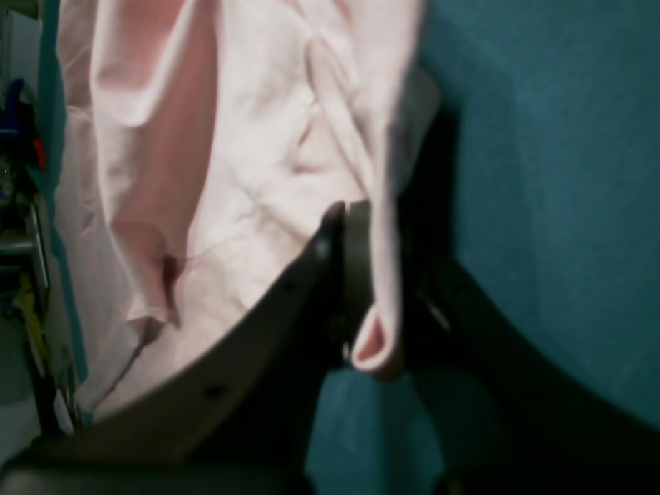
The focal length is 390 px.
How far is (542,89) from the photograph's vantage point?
0.08 meters

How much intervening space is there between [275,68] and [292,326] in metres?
0.11

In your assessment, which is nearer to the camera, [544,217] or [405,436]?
[544,217]

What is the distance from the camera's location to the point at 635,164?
71mm

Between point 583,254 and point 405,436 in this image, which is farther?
point 405,436

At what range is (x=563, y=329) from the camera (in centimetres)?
8.5

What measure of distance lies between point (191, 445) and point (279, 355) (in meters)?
0.02

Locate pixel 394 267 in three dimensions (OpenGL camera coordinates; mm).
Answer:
(15, -5, -90)

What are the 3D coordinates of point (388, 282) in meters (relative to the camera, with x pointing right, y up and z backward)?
(0.014, -0.008, -0.090)

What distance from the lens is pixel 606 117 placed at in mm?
74

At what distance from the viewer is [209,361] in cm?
6.5

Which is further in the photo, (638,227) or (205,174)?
(205,174)

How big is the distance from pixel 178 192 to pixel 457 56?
15.2 centimetres

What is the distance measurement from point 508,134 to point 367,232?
0.04 meters

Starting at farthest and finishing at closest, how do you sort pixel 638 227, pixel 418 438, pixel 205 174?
pixel 205 174 → pixel 418 438 → pixel 638 227

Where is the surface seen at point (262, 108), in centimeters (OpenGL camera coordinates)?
(-2.5, 5.4, -15.6)

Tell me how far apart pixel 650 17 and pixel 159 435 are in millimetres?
106

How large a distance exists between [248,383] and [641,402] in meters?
0.08

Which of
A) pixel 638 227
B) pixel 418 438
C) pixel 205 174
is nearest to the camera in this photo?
pixel 638 227

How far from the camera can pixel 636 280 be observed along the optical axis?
0.240 ft

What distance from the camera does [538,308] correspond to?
0.09 m

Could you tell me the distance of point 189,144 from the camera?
19.4cm

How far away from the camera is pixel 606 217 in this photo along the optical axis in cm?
7.6
